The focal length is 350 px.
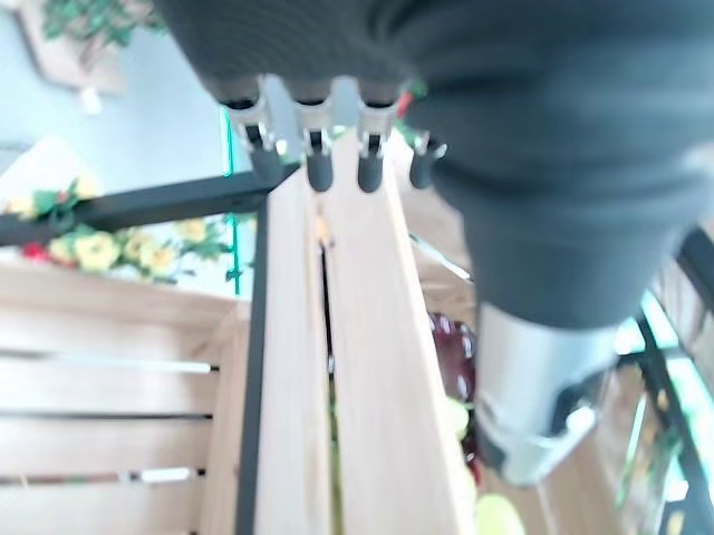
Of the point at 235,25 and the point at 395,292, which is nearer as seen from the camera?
the point at 235,25

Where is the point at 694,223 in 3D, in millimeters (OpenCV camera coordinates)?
(68, -13, 72)

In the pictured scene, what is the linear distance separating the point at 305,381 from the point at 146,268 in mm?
441

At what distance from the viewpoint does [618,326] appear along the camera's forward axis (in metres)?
0.094

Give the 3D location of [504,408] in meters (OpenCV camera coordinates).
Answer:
(0.052, 0.045, 0.130)

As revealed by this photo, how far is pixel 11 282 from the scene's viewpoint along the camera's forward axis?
0.446 metres

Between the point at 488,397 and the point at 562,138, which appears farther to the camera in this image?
the point at 488,397

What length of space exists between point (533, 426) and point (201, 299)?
0.534 meters

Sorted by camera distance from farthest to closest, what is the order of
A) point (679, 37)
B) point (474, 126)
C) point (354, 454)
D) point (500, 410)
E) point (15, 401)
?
point (15, 401) > point (354, 454) > point (500, 410) > point (474, 126) > point (679, 37)

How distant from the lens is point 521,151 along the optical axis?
0.066 meters

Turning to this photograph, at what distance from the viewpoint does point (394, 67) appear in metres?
0.079

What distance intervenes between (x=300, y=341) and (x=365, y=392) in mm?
65

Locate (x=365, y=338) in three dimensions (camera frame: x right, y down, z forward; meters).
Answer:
(0.000, 0.030, 0.208)

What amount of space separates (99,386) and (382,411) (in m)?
0.488

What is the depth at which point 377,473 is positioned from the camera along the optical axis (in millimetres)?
173

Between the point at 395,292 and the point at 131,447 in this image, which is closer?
the point at 395,292

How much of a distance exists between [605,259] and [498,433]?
92 mm

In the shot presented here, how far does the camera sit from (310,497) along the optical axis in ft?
0.612

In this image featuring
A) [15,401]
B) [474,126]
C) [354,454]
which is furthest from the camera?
[15,401]

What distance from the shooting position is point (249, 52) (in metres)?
0.087

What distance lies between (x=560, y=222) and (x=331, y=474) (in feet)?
0.566

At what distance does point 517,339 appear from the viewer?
0.345ft

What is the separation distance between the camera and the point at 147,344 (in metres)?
0.543
